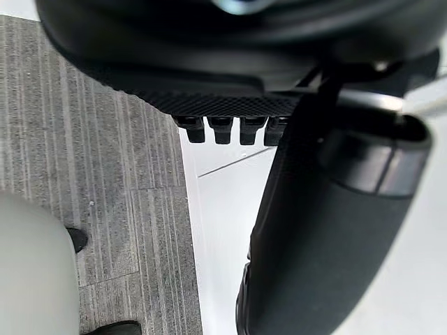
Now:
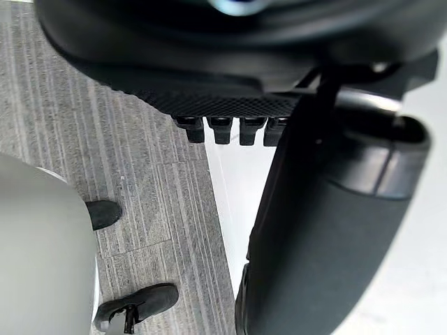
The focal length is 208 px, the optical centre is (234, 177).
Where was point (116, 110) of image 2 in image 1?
[91, 132]
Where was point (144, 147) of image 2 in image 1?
[118, 171]
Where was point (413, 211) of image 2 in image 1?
[379, 286]
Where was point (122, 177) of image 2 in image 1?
[91, 202]
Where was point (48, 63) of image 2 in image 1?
[21, 79]
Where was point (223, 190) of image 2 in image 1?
[199, 220]
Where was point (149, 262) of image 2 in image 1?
[112, 296]
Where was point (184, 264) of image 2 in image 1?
[150, 299]
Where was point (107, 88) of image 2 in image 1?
[85, 108]
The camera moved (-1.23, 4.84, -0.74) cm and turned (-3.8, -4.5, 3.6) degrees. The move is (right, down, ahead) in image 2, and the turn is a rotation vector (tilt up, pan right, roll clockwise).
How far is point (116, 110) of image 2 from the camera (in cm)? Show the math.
Match in image 1: (91, 132)
Lens distortion: small
With the camera's turn undone = (91, 132) rotated by (3.8, 4.5, -3.6) degrees = (109, 128)
Disparity in y = 128 − 110 = 18 px
Pixels from centre = 128 − 177 = -49 px
Depth = (focal length × move down − pixels from centre × move ahead) / disparity = (208 × 4.84 − (-49) × (-0.74)) / 18 = (1006.72 − 36.26) / 18 = 970.46 / 18 = 53.9 cm
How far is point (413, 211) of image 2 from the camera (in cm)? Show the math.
Match in image 1: (379, 286)
Lens distortion: small
With the camera's turn undone = (379, 286) rotated by (3.8, 4.5, -3.6) degrees = (406, 265)
Disparity in y = 265 − 211 = 54 px
Pixels from centre = 265 − 177 = 88 px
Depth = (focal length × move down − pixels from centre × move ahead) / disparity = (208 × 4.84 − 88 × (-0.74)) / 54 = (1006.72 − (-65.12)) / 54 = 1071.84 / 54 = 19.8 cm
